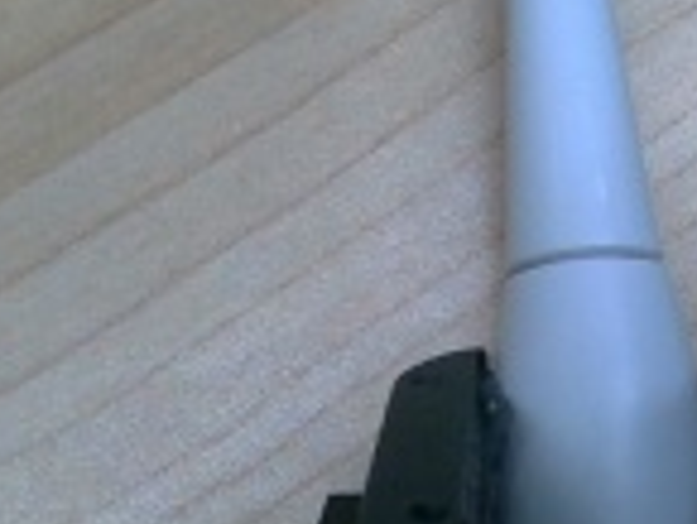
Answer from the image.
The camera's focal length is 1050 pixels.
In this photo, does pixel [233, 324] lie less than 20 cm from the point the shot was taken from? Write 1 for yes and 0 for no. 1
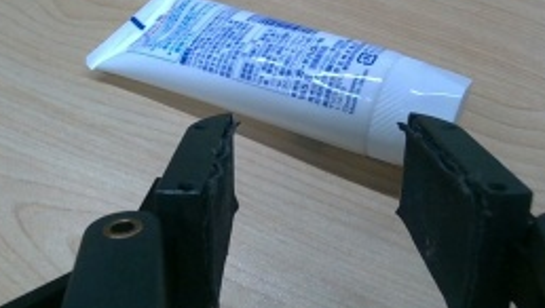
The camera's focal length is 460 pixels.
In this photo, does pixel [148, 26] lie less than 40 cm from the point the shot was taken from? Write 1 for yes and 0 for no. 1
